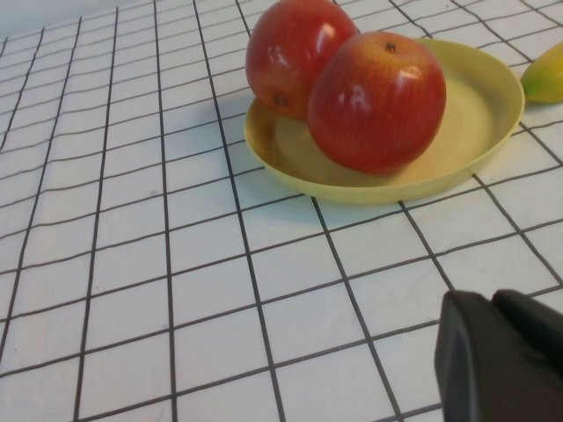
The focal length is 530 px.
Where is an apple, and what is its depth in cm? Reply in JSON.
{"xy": [378, 97], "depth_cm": 28.7}
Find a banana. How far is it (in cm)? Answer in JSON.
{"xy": [542, 78], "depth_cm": 34.3}
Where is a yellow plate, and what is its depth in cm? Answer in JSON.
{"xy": [486, 92], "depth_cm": 36.7}
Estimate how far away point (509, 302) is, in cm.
10.4
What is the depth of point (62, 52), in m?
0.595
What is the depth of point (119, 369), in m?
0.272
